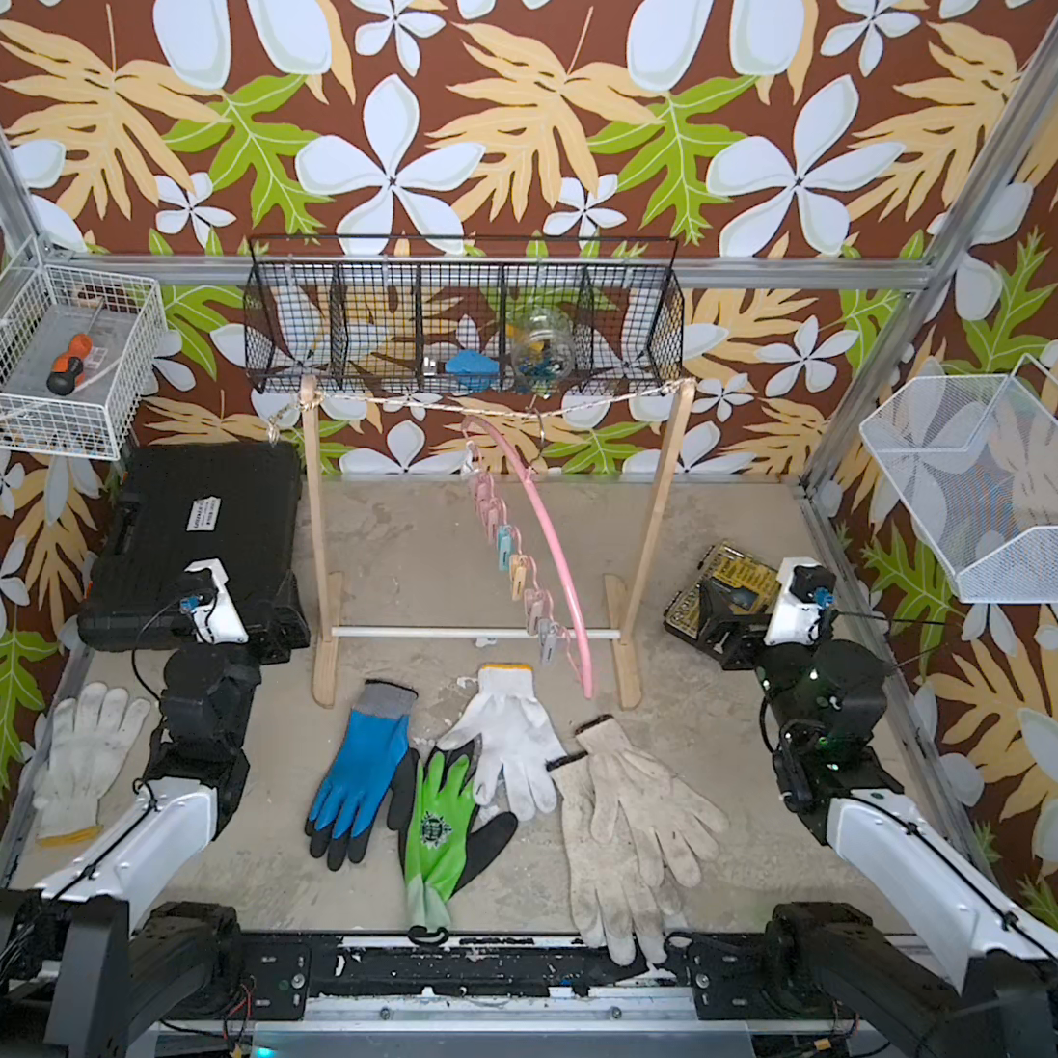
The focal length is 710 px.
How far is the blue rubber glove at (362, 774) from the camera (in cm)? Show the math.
Real size: about 23.3 cm
Opposite edges: (324, 862), (399, 685)
Apparent size = sqrt((399 - 324)^2 + (862 - 685)^2) = 192 px
Distance from the camera = focal length * real size / apparent size = 710 * 23.3 / 192 = 86.2 cm
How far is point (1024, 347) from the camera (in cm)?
82.2
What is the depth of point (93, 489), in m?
1.13
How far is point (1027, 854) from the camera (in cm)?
80.8
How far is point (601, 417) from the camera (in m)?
1.18
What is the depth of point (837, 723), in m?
0.62
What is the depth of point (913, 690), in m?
1.02
